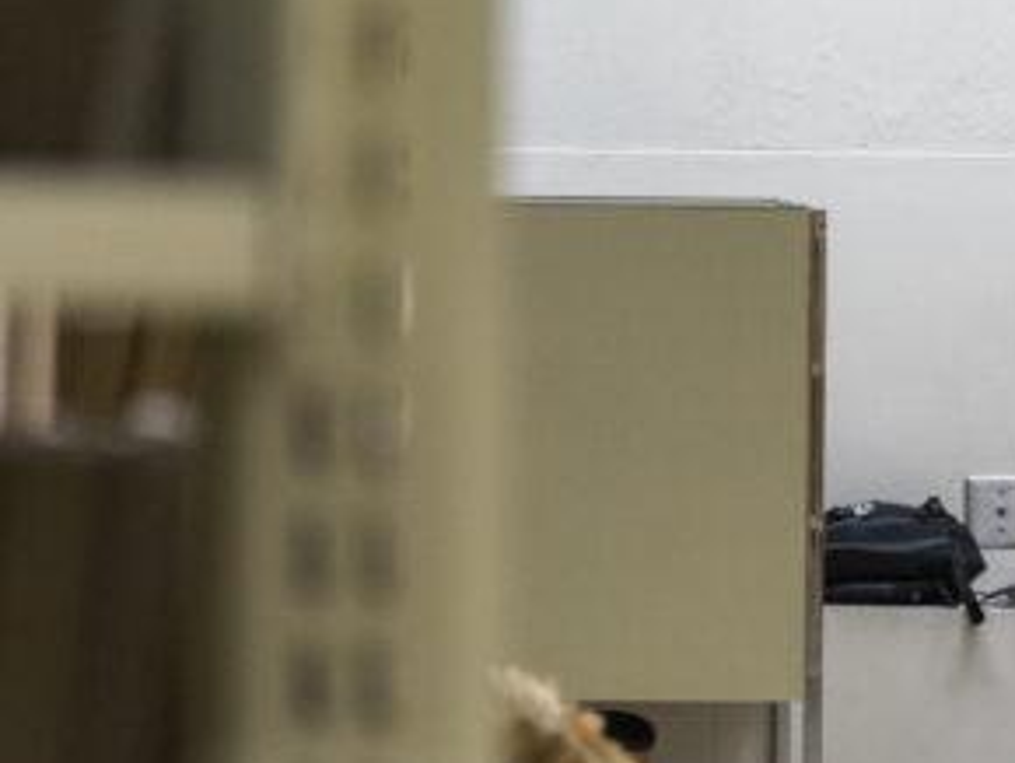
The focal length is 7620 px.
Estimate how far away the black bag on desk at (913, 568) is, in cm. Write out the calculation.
Endpoints: (821, 560), (985, 560)
Real size ≈ 26.4 cm
Apparent size = 985 - 821 = 164 px
Depth = focal length * real size / apparent size = 7620 * 26.4 / 164 = 1226.6 cm
